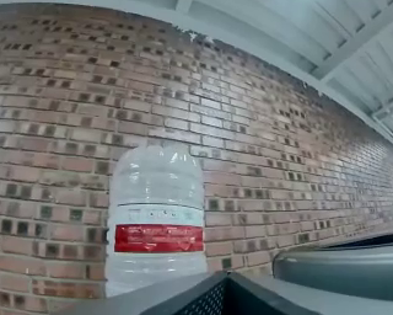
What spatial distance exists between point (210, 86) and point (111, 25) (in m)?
0.86

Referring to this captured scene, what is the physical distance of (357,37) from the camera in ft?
4.32

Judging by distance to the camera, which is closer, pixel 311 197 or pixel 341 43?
pixel 311 197

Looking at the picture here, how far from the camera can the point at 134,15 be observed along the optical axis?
1.34 meters

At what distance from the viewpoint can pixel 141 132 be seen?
829 mm

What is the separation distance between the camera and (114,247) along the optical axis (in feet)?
1.11

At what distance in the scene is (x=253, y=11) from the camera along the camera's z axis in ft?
4.58

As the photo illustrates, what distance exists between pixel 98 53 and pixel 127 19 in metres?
0.54

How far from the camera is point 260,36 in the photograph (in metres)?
1.60

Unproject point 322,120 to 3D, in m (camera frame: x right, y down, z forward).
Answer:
(1.304, -0.423, 1.658)

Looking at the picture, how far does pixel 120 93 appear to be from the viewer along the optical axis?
892 mm

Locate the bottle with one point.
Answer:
(155, 233)

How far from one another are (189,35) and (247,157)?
47.26 inches

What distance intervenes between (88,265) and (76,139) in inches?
18.42

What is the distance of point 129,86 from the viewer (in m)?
0.94

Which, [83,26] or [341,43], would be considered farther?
[341,43]

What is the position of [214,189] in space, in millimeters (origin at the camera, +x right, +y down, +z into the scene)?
(77, 139, 812)

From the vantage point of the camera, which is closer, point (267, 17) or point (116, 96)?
point (116, 96)
